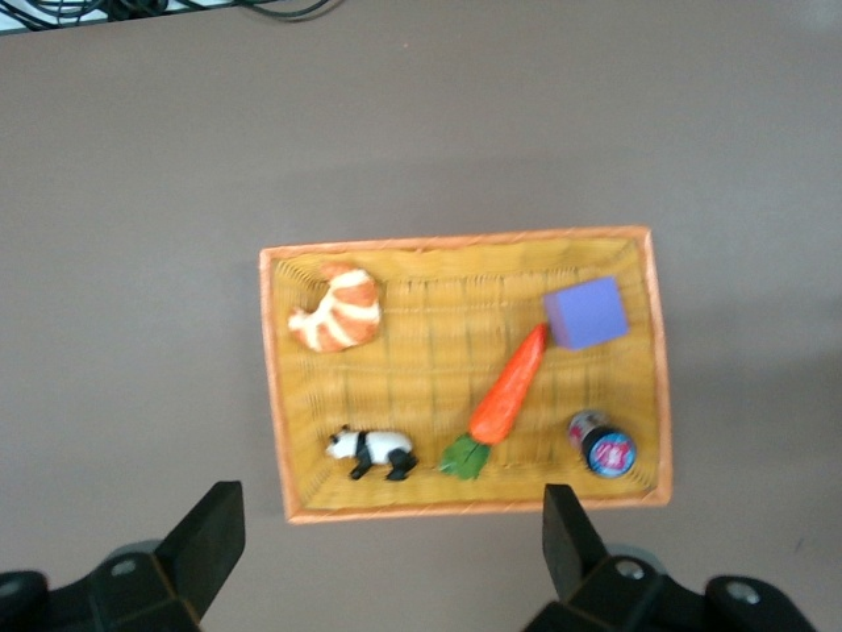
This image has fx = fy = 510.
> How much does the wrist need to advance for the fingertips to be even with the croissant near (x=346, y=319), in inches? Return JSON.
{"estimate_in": 14.4}
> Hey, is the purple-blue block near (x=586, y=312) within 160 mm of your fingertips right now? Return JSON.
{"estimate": false}
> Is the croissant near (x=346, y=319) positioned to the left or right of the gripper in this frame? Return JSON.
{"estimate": "left"}
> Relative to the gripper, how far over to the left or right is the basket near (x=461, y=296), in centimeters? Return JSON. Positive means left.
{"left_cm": -5.0}
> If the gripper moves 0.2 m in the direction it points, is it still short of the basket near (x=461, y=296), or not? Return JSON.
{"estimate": true}
